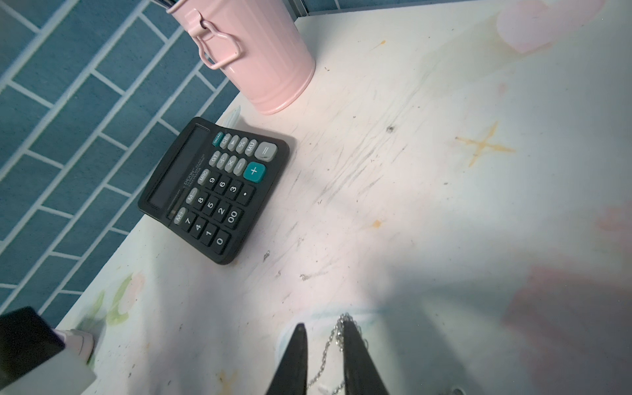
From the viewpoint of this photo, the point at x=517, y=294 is 9.9 centimeters away.
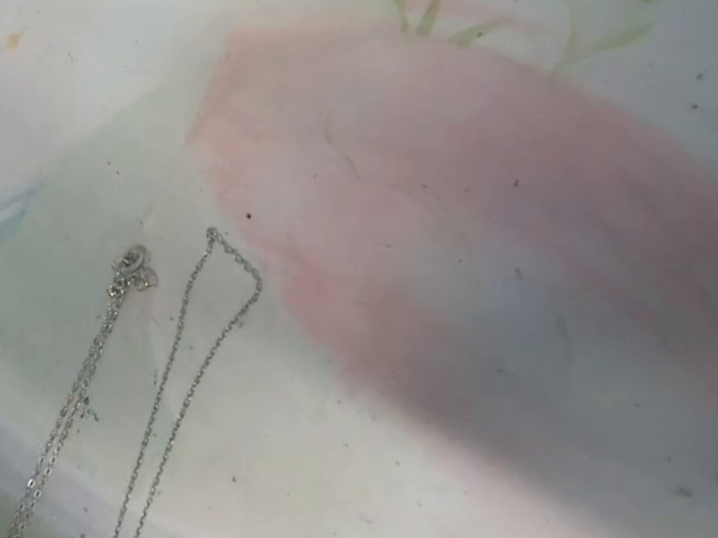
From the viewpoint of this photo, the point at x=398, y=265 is 16.1 centimeters away.
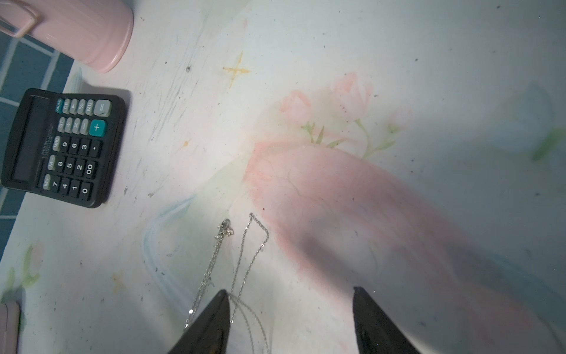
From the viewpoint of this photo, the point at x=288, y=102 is 14.4 centimeters away.
